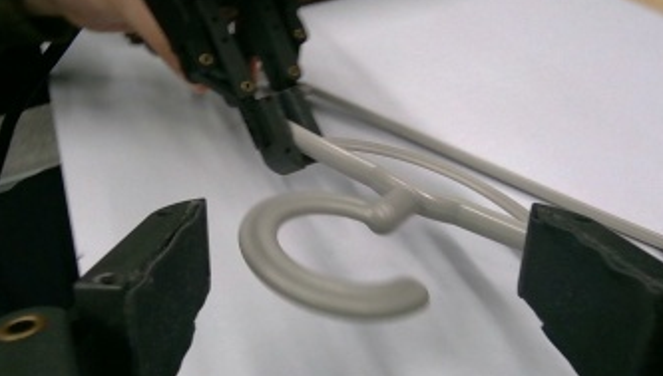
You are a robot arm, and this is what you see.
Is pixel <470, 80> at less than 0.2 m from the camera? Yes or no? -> No
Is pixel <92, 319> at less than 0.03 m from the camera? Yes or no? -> No
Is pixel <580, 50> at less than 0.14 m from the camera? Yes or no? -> No
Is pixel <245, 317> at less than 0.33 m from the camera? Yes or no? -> Yes
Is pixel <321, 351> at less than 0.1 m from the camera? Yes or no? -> No
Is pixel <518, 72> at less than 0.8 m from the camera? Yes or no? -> Yes
